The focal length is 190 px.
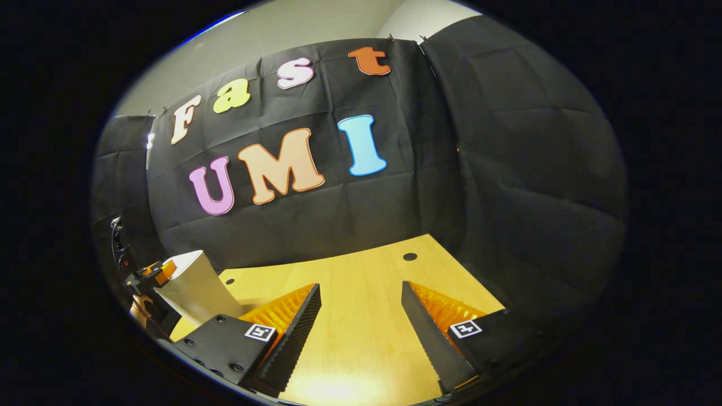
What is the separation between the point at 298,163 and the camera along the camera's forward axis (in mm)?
746

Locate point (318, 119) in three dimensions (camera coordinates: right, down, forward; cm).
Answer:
(-16.5, -51.7, 71.4)

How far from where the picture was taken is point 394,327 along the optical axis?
36.4 cm

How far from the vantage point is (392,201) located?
82.4 cm

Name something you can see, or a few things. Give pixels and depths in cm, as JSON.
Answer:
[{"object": "desktop", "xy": [361, 270], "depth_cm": 63.4}]

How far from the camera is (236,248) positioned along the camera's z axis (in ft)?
2.630

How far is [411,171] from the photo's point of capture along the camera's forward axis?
0.804 metres

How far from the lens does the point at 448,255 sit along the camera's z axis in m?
0.592

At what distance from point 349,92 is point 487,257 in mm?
1188

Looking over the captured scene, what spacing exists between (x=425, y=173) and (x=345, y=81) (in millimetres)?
672

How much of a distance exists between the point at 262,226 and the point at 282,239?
12.2 centimetres

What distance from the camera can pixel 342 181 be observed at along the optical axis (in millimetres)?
782

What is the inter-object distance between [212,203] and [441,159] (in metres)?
1.188

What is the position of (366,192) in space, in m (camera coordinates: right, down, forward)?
(0.050, -0.141, 0.802)

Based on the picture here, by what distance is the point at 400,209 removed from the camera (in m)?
0.838
